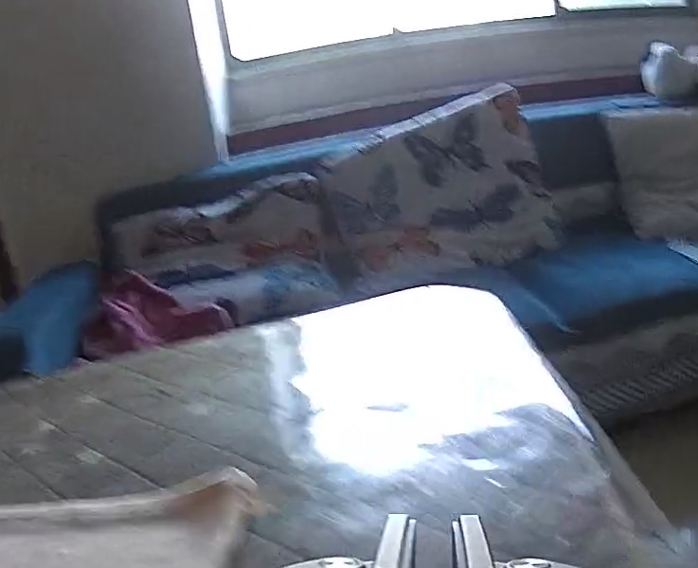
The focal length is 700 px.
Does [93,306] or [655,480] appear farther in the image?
[93,306]

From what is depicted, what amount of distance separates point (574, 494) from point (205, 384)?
1.190ft

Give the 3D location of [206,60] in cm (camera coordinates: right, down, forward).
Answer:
(-47.0, -72.8, 218.4)

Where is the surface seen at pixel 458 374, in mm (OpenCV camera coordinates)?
(85, 70, 540)

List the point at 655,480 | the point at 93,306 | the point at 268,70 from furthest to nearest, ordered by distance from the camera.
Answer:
1. the point at 268,70
2. the point at 93,306
3. the point at 655,480

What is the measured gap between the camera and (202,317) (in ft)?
5.285

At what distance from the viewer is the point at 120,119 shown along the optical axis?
2.076m

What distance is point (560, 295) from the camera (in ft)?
5.176

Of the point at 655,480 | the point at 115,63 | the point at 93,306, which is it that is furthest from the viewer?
the point at 115,63

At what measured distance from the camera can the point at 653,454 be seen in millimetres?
1471

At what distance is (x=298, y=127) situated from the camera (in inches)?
95.21

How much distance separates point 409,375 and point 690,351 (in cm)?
118.8

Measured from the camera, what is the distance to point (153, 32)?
201.8cm

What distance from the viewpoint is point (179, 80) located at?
2.066 meters

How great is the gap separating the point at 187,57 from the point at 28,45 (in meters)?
0.529

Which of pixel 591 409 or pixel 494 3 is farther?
pixel 494 3

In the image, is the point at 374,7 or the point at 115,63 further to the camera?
the point at 374,7

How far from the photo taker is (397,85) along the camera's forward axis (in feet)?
8.813

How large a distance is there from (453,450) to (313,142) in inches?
78.89

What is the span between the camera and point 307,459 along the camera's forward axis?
463 mm

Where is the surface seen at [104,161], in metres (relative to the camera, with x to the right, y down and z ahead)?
(-0.769, -0.392, 2.100)

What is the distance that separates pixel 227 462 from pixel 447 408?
16.0 centimetres

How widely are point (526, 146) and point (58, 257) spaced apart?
148.4 centimetres
